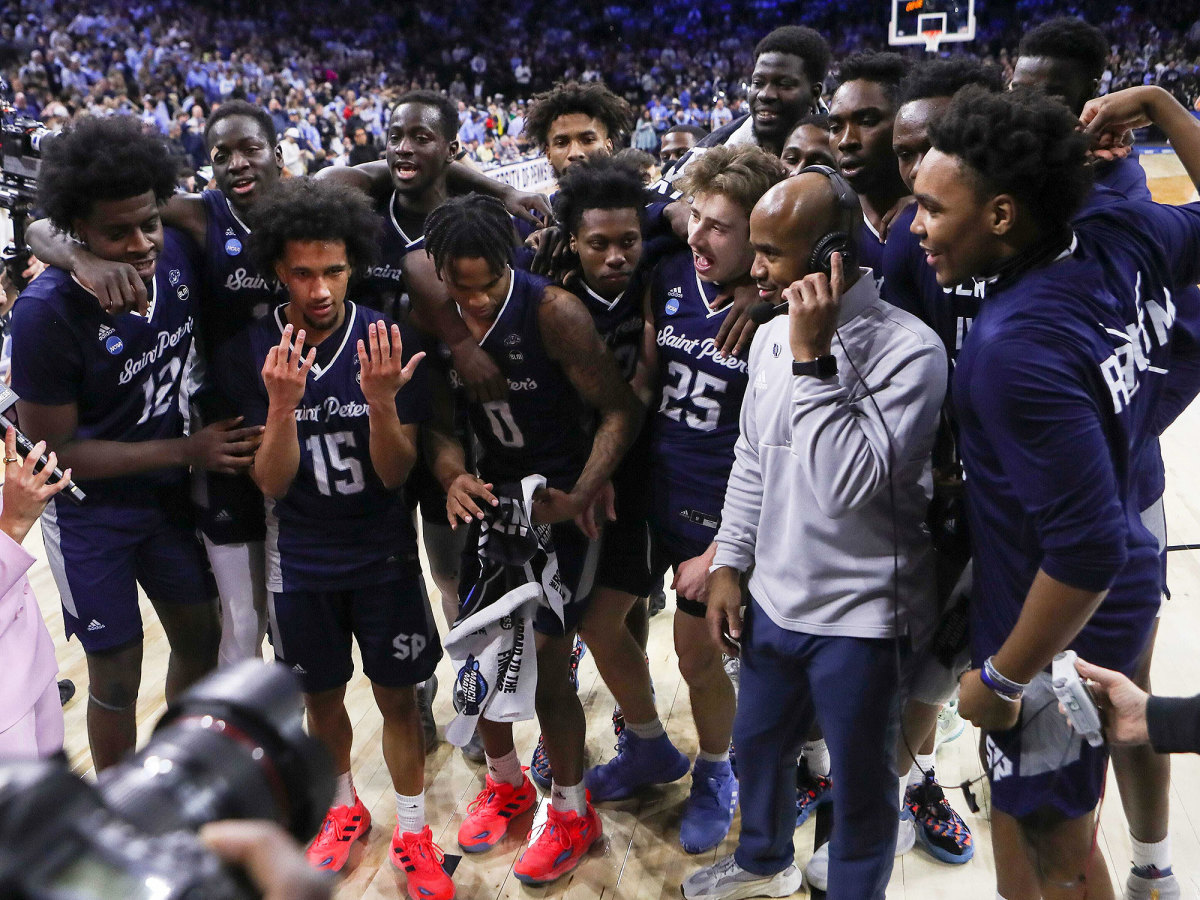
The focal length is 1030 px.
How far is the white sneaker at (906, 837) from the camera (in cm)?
289.3
